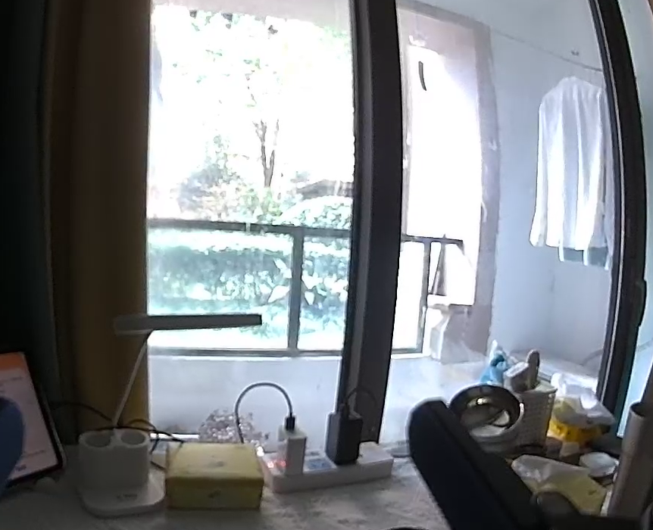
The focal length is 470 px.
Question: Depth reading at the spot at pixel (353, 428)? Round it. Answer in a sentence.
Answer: The spot at pixel (353, 428) is at a depth of 63 centimetres.

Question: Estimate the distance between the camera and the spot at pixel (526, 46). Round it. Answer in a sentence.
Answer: Along the camera's viewing axis, the spot at pixel (526, 46) is 103 centimetres out.

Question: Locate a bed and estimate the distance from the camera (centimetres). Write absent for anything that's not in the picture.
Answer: absent

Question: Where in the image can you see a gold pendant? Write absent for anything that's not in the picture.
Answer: absent

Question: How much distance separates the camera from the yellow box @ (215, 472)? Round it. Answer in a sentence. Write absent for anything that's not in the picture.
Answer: The distance between the camera and the yellow box @ (215, 472) comes out to 51 centimetres.

